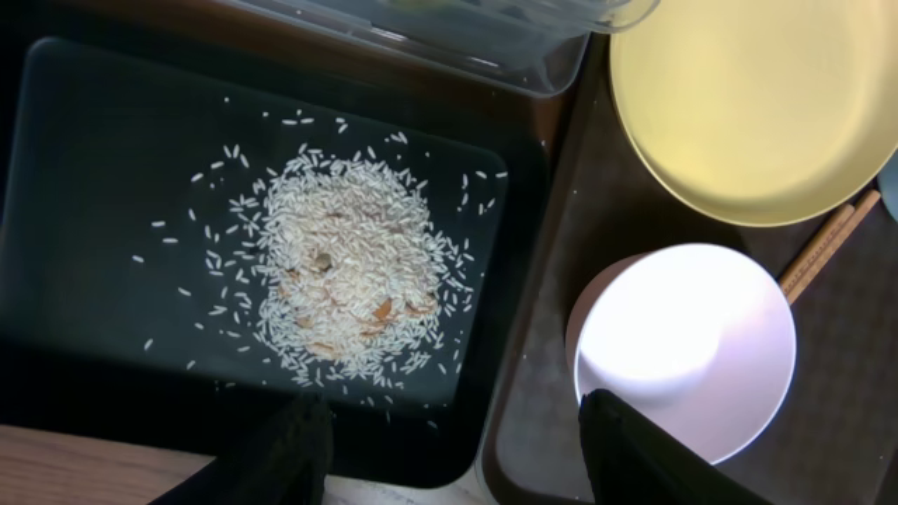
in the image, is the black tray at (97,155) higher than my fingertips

Yes.

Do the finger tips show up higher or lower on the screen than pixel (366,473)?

Higher.

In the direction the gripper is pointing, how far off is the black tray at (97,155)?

0.156 metres.

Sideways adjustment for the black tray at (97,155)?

Left: 0.180 metres.

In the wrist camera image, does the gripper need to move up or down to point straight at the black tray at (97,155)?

Up.

